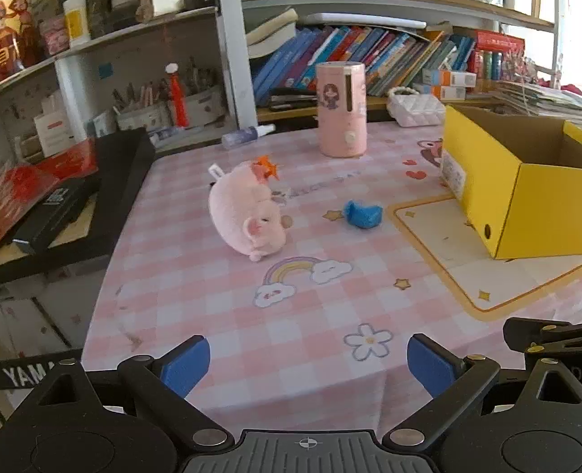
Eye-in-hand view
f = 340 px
The 3D distance between the point at (382, 18) and the point at (487, 235) comes to 60 centimetres.
The camera is separated from the point at (463, 412) by 6 centimetres.
Between the point at (382, 18) and the point at (392, 158), the object deeper in the scene is the point at (382, 18).
The point at (356, 123) is at a depth of 53 centimetres.
